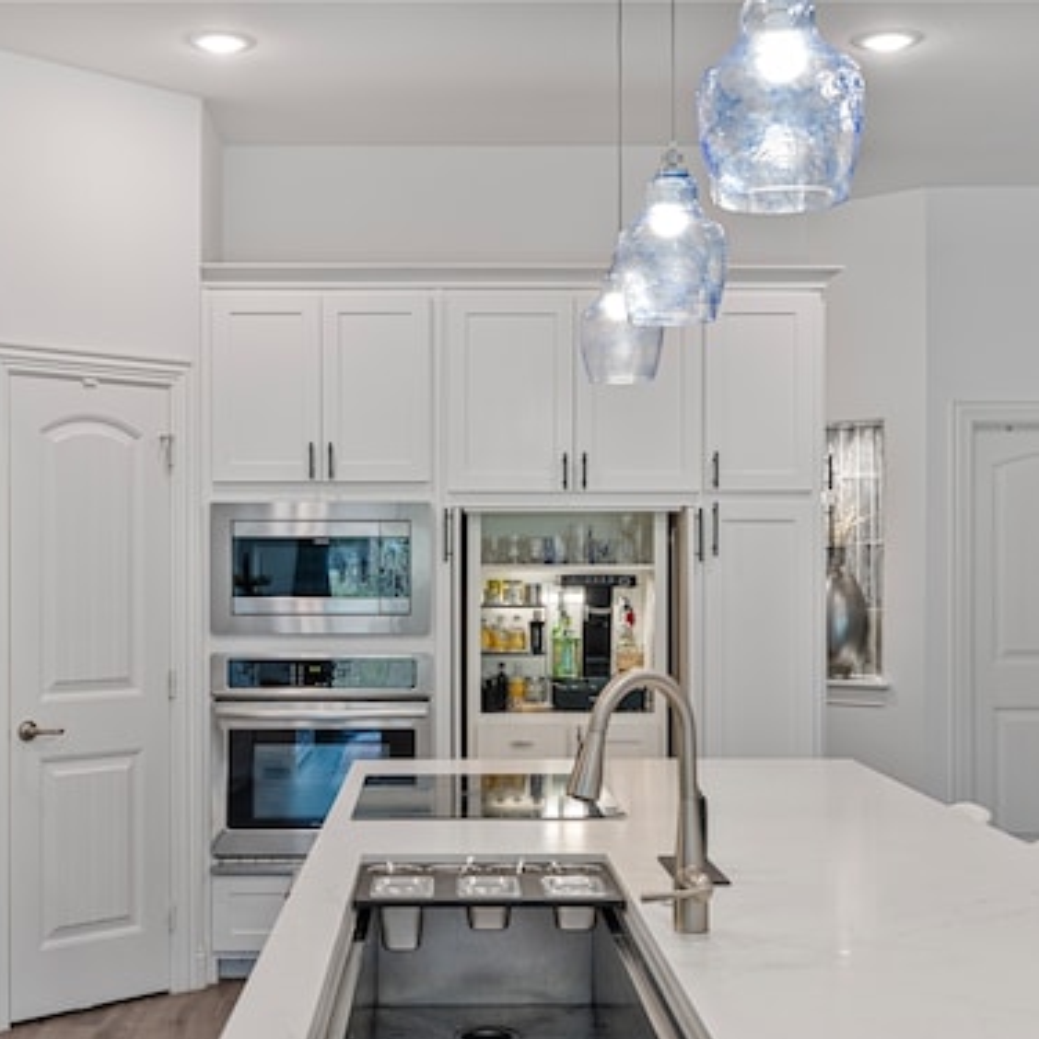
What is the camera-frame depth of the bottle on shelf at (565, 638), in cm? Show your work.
Opposite edges: (563, 606), (563, 678)
Actual span across the line of sight ≈ 25.1 cm
Span in pixels = 678 - 606 = 72 px
Focal length ≈ 1380 px
Depth = focal length · actual span / span in pixels = 1380 · 25.1 / 72 = 481.1 cm
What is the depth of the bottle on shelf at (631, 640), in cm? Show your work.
Opposite edges: (625, 599), (629, 671)
Actual span across the line of sight ≈ 25.3 cm
Span in pixels = √((629 - 625)² + (671 - 599)²) = 72 px
Depth = focal length · actual span / span in pixels = 1380 · 25.3 / 72 = 484.9 cm
